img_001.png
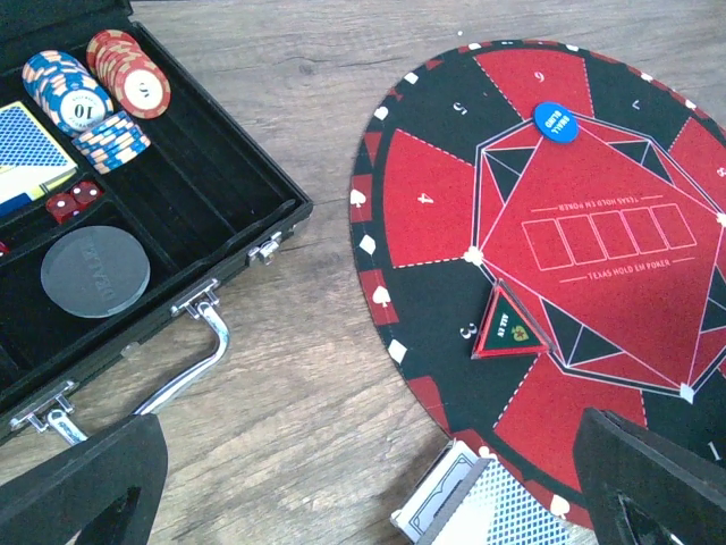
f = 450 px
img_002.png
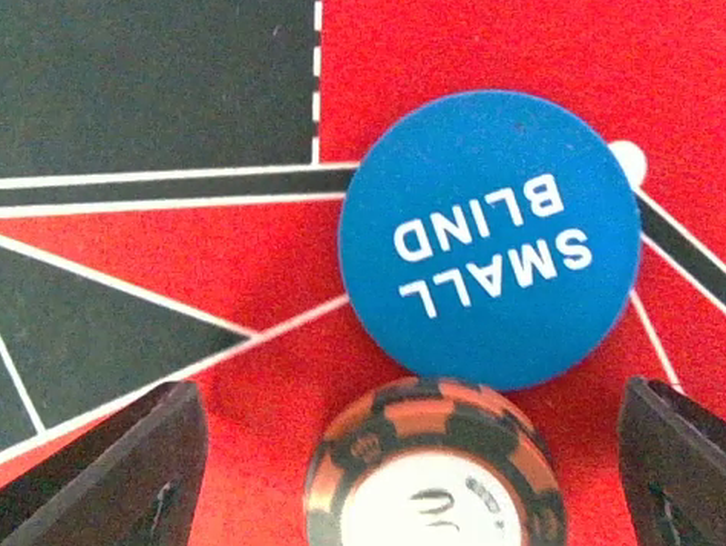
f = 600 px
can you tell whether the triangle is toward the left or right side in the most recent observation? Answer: Left
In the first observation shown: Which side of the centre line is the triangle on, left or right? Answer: Right
